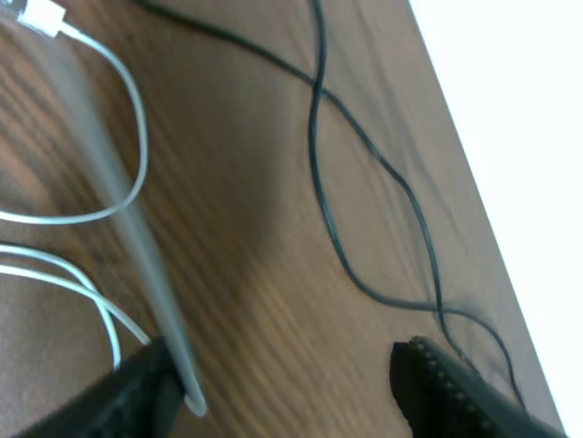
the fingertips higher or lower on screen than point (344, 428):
higher
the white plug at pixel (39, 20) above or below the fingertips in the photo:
above
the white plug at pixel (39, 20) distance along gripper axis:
12.4 centimeters
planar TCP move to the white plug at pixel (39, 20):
left: 11.2 centimeters, up: 7.5 centimeters
